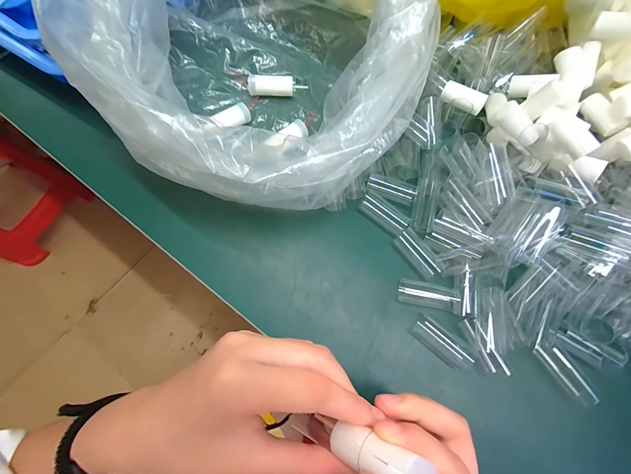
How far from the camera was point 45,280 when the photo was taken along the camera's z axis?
101.8 cm

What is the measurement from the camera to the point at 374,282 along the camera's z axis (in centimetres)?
27.9

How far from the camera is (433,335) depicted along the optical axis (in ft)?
0.87

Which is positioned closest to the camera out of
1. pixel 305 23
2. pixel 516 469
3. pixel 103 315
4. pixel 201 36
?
pixel 516 469

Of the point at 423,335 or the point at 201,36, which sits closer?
the point at 423,335

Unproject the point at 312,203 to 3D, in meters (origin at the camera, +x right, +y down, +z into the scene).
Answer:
(-0.002, -0.030, 0.269)

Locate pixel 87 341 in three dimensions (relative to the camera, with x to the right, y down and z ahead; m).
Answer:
(-0.730, 0.336, 0.966)

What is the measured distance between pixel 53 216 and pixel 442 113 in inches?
47.38

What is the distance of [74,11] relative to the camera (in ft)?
0.71

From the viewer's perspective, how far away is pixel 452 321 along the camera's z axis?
0.880ft

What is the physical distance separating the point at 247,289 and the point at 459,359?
19.5 cm

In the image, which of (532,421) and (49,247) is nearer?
(532,421)

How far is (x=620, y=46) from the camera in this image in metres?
0.29

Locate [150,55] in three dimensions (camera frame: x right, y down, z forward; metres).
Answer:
(-0.151, -0.167, 0.278)

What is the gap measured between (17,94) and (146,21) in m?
0.20

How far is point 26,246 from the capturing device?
0.98 metres

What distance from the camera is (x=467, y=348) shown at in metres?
0.26

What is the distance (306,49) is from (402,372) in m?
0.37

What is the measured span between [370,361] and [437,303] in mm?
80

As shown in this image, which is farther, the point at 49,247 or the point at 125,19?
the point at 49,247

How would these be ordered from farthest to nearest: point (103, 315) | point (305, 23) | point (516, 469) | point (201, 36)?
point (103, 315), point (305, 23), point (201, 36), point (516, 469)

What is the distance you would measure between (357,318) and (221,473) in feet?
0.50

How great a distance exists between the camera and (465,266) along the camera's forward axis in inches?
10.58
